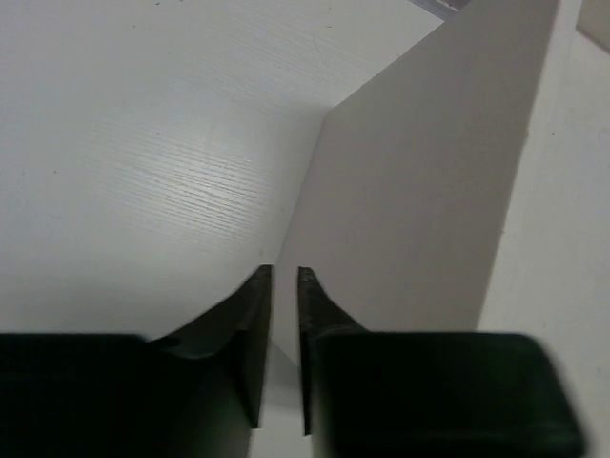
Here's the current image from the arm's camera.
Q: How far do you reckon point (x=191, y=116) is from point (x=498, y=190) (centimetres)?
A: 31 cm
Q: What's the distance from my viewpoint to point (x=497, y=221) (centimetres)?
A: 15 cm
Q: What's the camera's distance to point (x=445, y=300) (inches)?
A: 6 in
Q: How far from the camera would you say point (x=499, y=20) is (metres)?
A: 0.18 m
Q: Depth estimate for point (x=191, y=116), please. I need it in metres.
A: 0.37 m
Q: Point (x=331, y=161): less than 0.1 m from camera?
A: no
